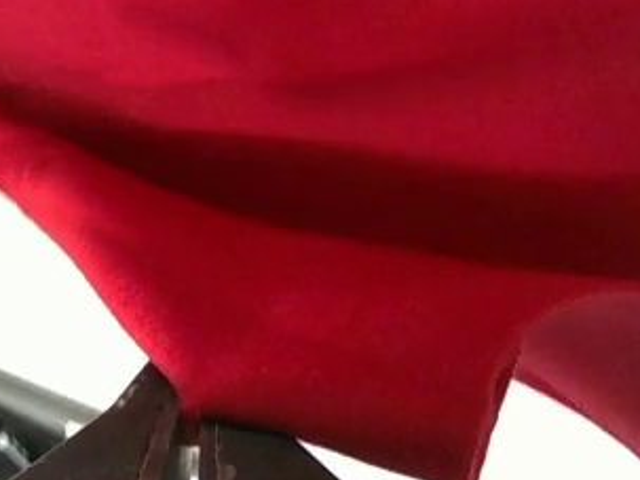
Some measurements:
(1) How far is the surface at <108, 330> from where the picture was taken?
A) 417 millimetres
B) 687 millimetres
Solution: A) 417 millimetres
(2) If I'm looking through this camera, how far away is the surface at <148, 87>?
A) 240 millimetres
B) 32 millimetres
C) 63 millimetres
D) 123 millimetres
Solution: A) 240 millimetres
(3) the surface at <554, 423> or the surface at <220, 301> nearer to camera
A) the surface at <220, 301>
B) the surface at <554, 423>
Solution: A) the surface at <220, 301>
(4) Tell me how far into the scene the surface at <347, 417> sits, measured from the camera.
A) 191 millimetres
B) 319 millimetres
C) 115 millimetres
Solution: C) 115 millimetres
